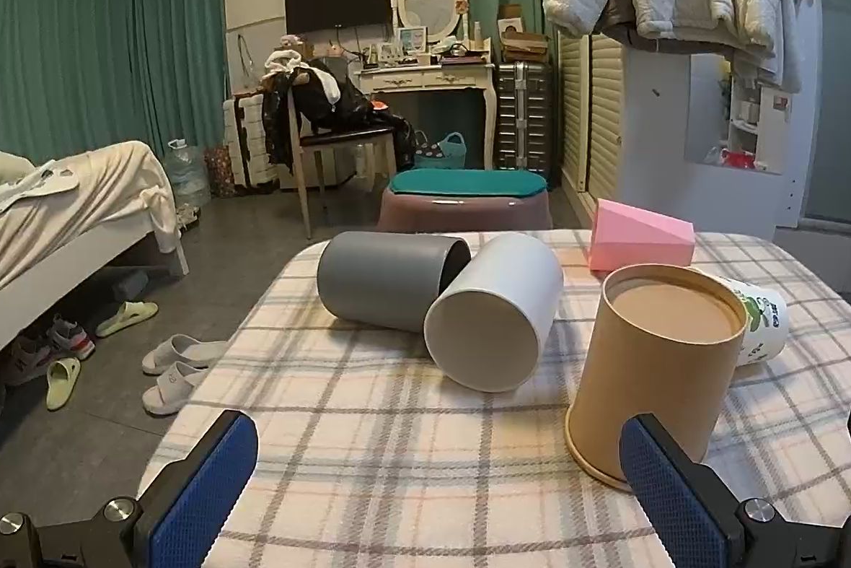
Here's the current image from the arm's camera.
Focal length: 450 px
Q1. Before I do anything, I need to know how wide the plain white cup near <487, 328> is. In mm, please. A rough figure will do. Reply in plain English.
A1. The physical width of the plain white cup near <487, 328> comes out to 63 mm.

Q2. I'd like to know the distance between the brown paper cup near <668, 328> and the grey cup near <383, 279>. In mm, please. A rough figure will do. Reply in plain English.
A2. The estimated distance from the grey cup near <383, 279> to the brown paper cup near <668, 328> is 187 mm.

